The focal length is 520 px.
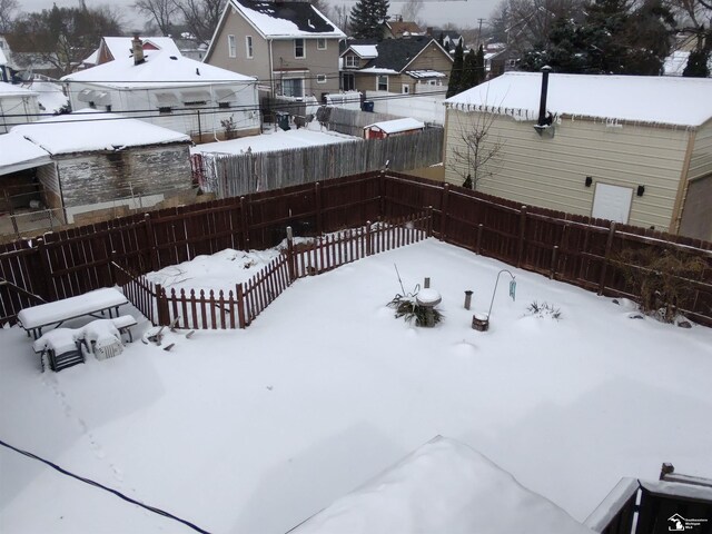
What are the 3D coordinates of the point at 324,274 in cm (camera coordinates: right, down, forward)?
(-75, 17, 1230)

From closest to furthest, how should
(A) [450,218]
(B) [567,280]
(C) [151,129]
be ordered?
(B) [567,280], (A) [450,218], (C) [151,129]

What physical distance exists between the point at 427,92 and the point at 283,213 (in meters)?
28.9

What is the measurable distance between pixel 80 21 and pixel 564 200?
7266 cm

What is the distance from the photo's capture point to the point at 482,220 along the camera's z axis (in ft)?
43.3

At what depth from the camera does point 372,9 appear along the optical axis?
64.6m

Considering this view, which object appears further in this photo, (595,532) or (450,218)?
(450,218)

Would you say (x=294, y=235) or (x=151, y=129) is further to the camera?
(x=151, y=129)

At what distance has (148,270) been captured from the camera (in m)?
12.0

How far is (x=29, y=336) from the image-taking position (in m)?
9.34

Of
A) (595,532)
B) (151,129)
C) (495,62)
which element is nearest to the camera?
(595,532)

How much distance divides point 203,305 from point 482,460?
6.63 meters

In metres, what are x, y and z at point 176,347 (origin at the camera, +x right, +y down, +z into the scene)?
(-3.13, 1.40, 9.09)

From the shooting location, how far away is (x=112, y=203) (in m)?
16.5

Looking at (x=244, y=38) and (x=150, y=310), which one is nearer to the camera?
(x=150, y=310)

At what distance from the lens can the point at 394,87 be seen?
43.5 meters

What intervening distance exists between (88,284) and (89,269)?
32cm

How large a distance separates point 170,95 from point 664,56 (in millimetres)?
23840

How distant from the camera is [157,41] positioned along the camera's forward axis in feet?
123

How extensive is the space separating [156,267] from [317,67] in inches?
1189

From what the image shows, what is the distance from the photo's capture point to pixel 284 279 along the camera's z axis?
11.5m

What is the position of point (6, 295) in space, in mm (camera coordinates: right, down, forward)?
(-6511, 528, 9727)

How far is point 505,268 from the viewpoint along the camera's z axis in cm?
1251
